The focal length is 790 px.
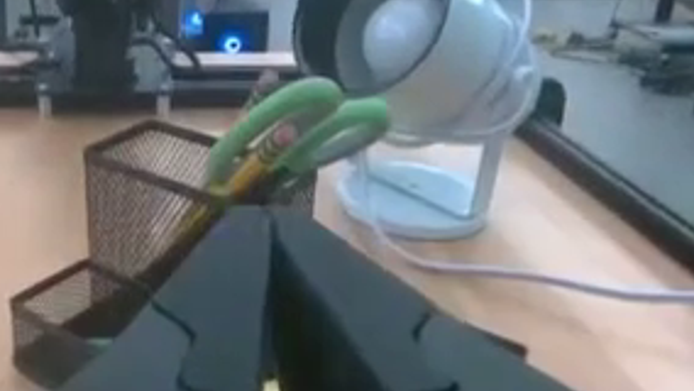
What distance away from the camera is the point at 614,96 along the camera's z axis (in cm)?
384.1

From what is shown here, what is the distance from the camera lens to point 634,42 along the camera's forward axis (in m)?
4.248

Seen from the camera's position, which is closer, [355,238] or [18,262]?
[18,262]

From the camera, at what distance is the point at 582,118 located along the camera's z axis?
3.531 m

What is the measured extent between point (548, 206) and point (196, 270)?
54.2 cm

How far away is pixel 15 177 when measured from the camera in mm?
553

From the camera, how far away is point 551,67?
13.583 feet

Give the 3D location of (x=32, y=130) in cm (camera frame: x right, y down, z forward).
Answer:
(-26.5, -5.4, 63.7)

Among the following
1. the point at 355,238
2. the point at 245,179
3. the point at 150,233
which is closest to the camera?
the point at 245,179

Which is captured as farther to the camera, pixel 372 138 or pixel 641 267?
pixel 641 267

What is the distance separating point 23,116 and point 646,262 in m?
0.493

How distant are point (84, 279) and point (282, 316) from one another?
0.335 metres

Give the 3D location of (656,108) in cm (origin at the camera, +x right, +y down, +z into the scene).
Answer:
(129.4, -38.4, 370.8)

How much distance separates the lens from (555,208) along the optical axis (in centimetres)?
60.2

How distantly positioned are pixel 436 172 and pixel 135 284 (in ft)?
0.901

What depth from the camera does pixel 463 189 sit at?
582 mm

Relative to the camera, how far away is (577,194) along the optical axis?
62.8 cm

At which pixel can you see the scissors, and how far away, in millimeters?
(294,133), 311 millimeters
